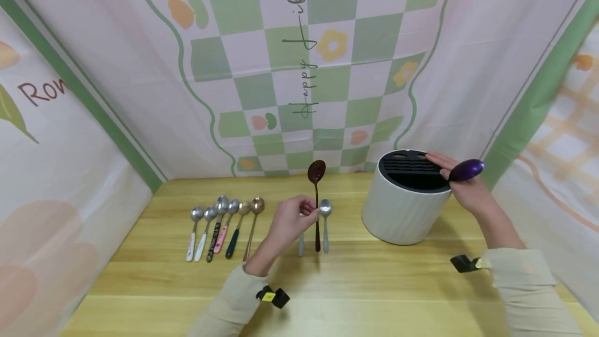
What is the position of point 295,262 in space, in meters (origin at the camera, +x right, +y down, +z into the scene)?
(0.016, 0.243, 0.520)

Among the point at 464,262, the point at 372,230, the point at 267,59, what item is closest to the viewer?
the point at 464,262

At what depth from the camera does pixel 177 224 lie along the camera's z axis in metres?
0.637

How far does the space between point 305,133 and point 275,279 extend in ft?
1.321

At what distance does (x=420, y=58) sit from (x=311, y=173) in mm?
366

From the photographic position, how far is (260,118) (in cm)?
56.8

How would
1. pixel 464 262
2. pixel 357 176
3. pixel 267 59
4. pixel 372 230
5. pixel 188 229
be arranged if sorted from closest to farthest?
pixel 464 262, pixel 267 59, pixel 372 230, pixel 188 229, pixel 357 176

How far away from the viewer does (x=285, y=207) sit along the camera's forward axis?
40.8 centimetres

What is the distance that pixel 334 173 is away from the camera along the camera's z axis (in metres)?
0.733

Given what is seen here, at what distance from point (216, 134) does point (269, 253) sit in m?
0.388

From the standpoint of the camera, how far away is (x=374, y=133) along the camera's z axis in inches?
24.30

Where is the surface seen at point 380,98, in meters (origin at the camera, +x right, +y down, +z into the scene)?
(0.217, -0.182, 0.527)

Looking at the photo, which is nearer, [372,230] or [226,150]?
[372,230]

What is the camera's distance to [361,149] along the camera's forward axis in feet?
2.184

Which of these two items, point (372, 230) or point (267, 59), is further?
point (372, 230)

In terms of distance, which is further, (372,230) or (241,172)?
(241,172)

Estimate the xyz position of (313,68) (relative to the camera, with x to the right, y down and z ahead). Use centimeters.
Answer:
(5.3, -23.6, 47.3)

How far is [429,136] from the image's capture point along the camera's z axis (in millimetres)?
631

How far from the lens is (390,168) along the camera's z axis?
0.465m

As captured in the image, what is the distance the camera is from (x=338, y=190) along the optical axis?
0.669m

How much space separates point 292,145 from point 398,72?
0.319 m

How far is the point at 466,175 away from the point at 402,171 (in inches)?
4.08

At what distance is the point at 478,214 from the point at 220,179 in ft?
2.262
